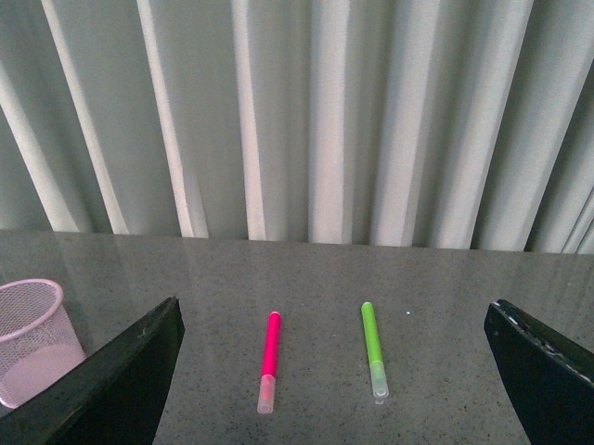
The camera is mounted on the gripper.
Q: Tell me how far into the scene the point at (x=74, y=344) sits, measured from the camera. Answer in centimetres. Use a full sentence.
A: From the viewpoint of this photo, the point at (x=74, y=344) is 38.1 cm away.
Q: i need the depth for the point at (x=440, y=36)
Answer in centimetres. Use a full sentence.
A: In camera coordinates, the point at (x=440, y=36) has a depth of 46.0 cm.
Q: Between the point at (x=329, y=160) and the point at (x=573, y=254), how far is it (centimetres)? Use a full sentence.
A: distance from the point at (x=573, y=254) to the point at (x=329, y=160) is roughly 43.4 cm
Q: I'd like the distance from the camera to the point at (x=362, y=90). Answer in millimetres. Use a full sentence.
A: In camera coordinates, the point at (x=362, y=90) has a depth of 535 mm.
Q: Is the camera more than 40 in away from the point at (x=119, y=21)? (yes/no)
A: No
